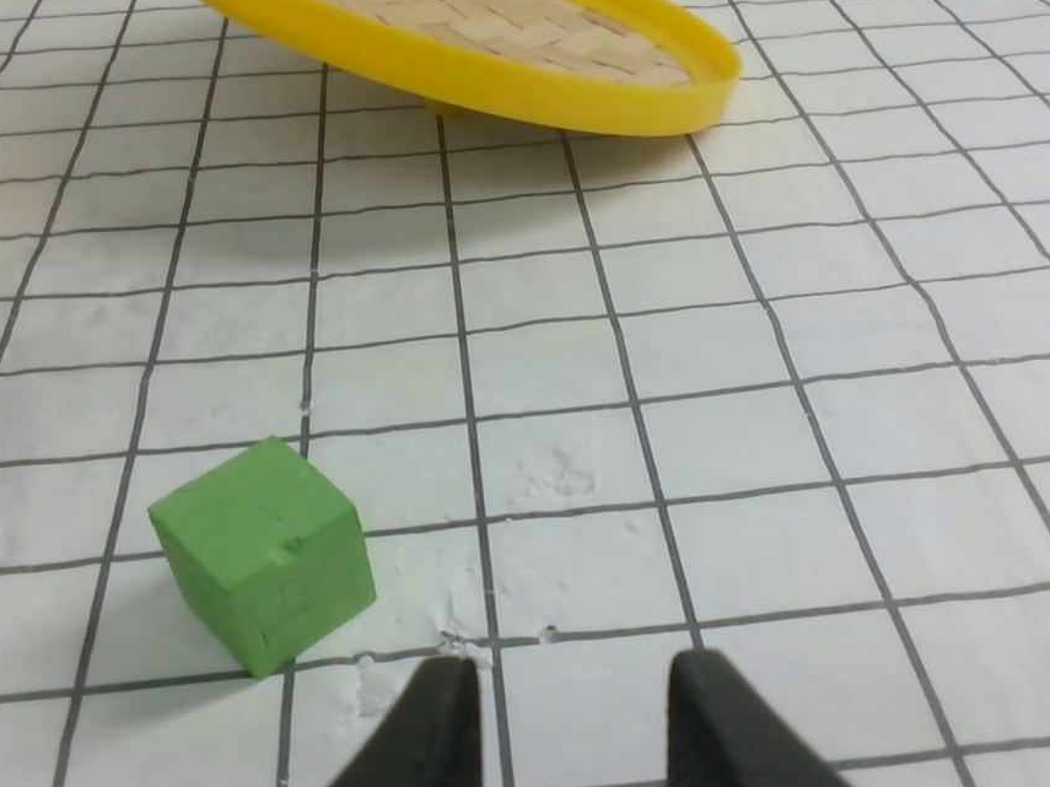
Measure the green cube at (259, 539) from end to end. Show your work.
Real span ~ 4.7 cm
Endpoints: (211, 470), (327, 635)
Apparent span = sqrt((327 - 211)**2 + (635 - 470)**2) = 202 px
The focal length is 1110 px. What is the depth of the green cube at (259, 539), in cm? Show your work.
Distance = focal length * real span / apparent span = 1110 * 4.7 / 202 = 25.8 cm
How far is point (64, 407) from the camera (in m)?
0.328
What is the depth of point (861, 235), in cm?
38.0
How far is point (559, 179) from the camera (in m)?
0.414
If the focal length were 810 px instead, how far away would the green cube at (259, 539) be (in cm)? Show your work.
Distance = focal length * real span / apparent span = 810 * 4.7 / 202 = 18.8 cm
